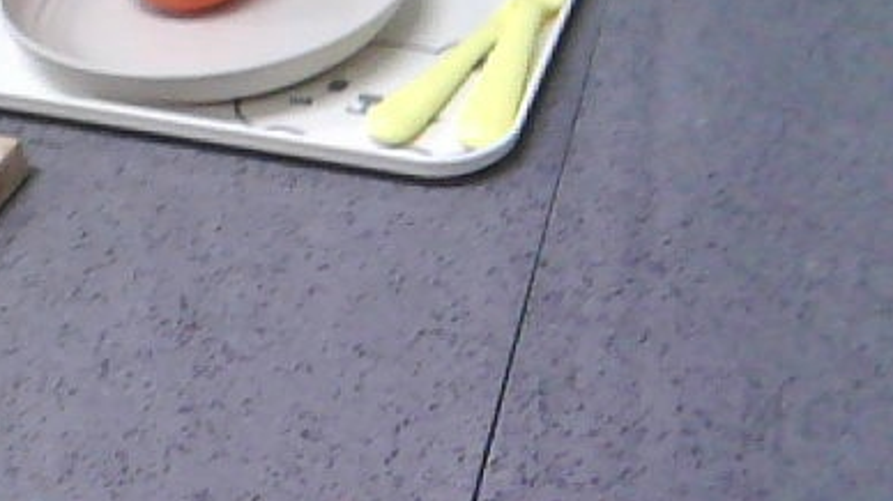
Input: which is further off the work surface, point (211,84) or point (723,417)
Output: Point (211,84)
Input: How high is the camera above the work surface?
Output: Approx. 27.4 cm
